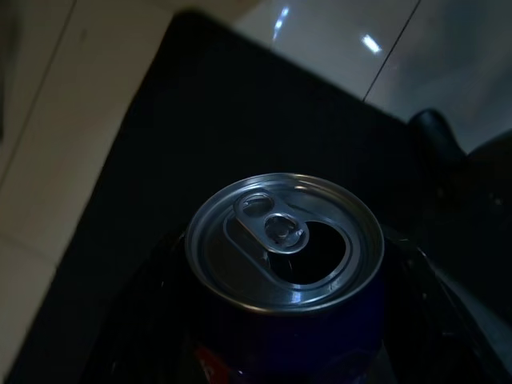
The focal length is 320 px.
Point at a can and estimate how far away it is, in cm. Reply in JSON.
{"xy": [285, 248], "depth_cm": 7.6}
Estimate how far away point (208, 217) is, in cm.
8.5
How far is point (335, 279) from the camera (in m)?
0.070
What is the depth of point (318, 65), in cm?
57.5
